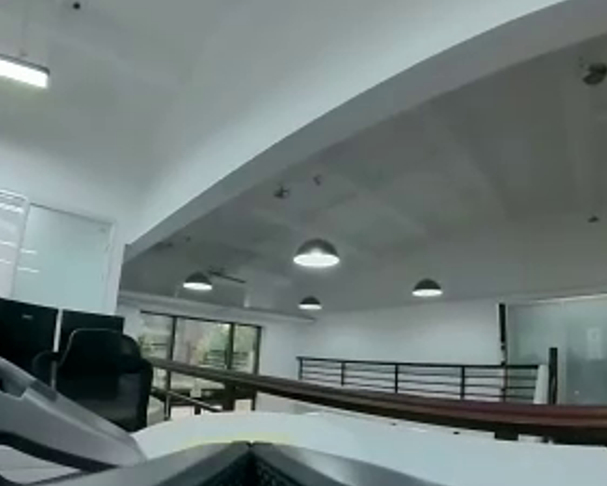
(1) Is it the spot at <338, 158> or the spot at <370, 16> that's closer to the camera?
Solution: the spot at <370, 16>
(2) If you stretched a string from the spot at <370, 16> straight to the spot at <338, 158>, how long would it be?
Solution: around 2.18m
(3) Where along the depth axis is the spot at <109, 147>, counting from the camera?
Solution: around 3.24m
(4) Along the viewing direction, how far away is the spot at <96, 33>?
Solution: around 2.41m
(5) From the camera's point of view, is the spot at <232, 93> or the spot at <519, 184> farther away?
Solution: the spot at <519, 184>
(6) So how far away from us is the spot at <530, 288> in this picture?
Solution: around 4.38m
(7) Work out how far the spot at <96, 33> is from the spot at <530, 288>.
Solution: around 6.07m
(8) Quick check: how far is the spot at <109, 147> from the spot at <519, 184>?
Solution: around 4.89m
